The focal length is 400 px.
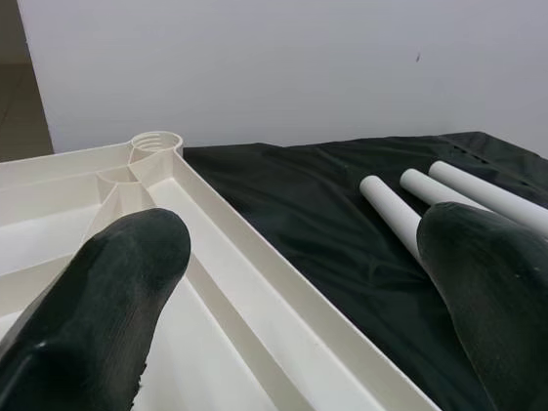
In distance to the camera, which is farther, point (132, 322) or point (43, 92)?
point (43, 92)

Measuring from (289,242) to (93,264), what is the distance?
305mm

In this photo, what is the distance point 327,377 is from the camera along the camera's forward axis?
235 millimetres

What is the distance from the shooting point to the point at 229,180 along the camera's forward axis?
1.490ft

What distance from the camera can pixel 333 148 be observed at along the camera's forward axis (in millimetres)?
559

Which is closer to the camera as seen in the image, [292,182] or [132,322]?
[132,322]

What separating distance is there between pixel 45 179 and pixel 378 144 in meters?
0.44

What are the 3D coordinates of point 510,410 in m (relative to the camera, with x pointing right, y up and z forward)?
(0.041, -0.035, 0.069)

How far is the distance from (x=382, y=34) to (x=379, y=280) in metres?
0.40

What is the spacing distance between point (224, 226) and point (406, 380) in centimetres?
18.6

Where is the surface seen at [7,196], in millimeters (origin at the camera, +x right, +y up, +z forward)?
(-234, 8, 347)

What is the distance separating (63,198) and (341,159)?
13.15 inches

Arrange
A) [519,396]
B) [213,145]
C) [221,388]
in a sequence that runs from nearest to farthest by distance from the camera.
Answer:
1. [519,396]
2. [221,388]
3. [213,145]

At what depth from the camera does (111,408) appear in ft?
0.21

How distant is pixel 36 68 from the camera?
43.4 cm

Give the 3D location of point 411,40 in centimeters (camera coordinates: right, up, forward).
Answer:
(20.9, 25.0, 60.0)

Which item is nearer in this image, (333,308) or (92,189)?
(333,308)

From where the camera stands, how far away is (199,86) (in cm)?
51.3

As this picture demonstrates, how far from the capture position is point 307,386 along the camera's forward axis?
0.752 ft

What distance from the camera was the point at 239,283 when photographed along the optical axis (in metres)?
0.29

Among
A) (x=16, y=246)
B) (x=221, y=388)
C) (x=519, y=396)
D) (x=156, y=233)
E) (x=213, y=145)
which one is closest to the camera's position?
(x=519, y=396)

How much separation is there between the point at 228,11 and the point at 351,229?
0.983 ft

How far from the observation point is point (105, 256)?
6.9cm
